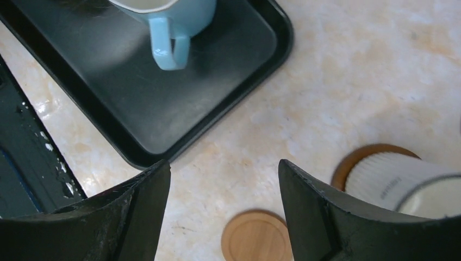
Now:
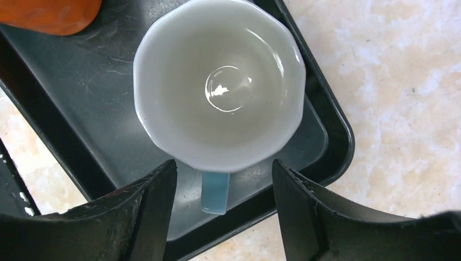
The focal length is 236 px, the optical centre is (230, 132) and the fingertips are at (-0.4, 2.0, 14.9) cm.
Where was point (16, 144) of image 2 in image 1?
[33, 91]
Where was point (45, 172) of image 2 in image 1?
[58, 110]
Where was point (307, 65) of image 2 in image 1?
out of view
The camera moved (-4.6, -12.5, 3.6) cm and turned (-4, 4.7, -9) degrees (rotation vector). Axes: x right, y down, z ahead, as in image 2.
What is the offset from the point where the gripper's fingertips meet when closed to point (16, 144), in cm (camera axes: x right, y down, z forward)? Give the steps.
Same point in image 1: (33, 91)
Lens distortion: small
Without the rotation = (33, 91) rotated by (4, -4.7, 9) degrees = (5, 35)
Parallax in y = 35 - 144 = -109 px
Pixels from centre = 35 - 132 = -97 px
Depth = (focal length * move down - pixels from centre * move ahead) / parallax = (236 * (-12.5) - (-97) * 3.6) / (-109) = (-2950 - (-349.2)) / (-109) = -2600.8 / (-109) = 23.9 cm
Right of the camera ~ -22.1 cm
Down from the camera ~ 1.3 cm
From the fingertips = (right, down, depth) - fingertips = (-22.1, 1.3, 23.9) - (-0.4, 2.0, 14.9) = (-21.7, -0.7, 9.0) cm
Between the fingers? no
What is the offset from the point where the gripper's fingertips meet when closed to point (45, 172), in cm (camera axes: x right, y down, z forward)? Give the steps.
Same point in image 1: (58, 110)
Lens distortion: small
Without the rotation = (58, 110) rotated by (4, -4.7, 9) degrees = (31, 61)
Parallax in y = 61 - 172 = -111 px
Pixels from centre = 61 - 132 = -71 px
Depth = (focal length * move down - pixels from centre * move ahead) / parallax = (236 * (-12.5) - (-71) * 3.6) / (-111) = (-2950 - (-255.6)) / (-111) = -2694.4 / (-111) = 24.3 cm
Right of the camera ~ -19.4 cm
Down from the camera ~ 4.2 cm
From the fingertips = (right, down, depth) - fingertips = (-19.4, 4.2, 24.3) - (-0.4, 2.0, 14.9) = (-19.0, 2.2, 9.4) cm
Between the fingers? no
